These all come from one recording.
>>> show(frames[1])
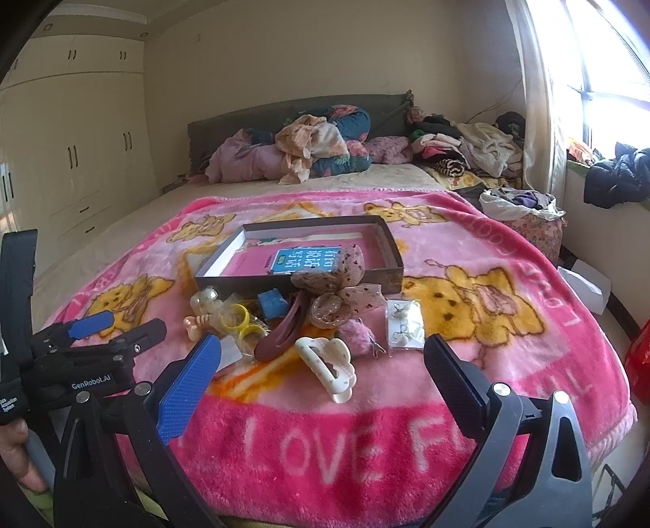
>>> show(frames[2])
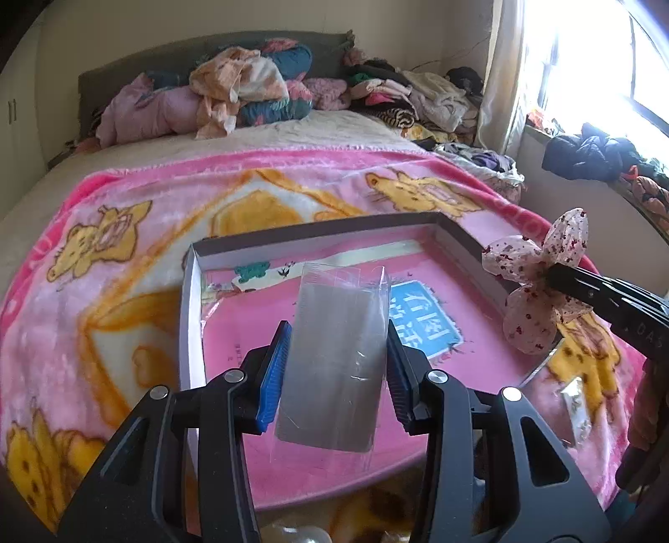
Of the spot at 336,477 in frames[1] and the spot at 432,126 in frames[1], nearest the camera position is the spot at 336,477 in frames[1].
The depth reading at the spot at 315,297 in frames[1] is thirty-two centimetres.
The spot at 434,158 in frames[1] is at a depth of one hundred forty-eight centimetres.
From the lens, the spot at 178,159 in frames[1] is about two hundred thirty-four centimetres away.
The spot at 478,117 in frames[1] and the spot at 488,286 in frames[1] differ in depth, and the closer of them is the spot at 488,286 in frames[1].
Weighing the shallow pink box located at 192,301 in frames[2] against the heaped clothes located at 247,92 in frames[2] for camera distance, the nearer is the shallow pink box.
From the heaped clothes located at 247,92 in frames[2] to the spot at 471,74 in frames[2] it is one hundred seventy-one centimetres.
